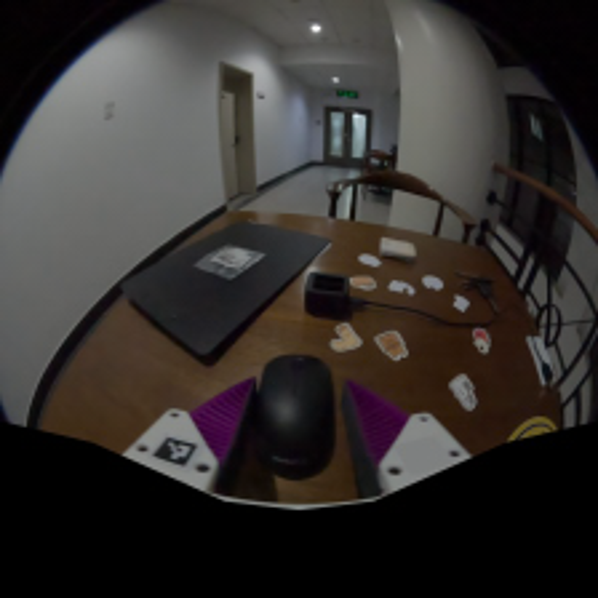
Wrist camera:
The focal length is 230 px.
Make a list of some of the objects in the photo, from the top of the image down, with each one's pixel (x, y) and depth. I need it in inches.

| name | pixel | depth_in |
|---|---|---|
| wooden chair | [396, 180] | 39.0 |
| paper sticker | [367, 260] | 15.3 |
| paper sticker | [228, 262] | 14.1 |
| paper sticker | [364, 281] | 13.4 |
| paper sticker | [433, 284] | 13.3 |
| paper sticker | [399, 286] | 13.0 |
| black mouse pad | [206, 292] | 11.7 |
| black charging dock | [327, 294] | 10.5 |
| paper sticker | [460, 303] | 11.9 |
| paper sticker | [345, 340] | 10.0 |
| paper sticker | [481, 340] | 9.4 |
| paper sticker | [391, 343] | 9.8 |
| paper sticker | [460, 388] | 7.6 |

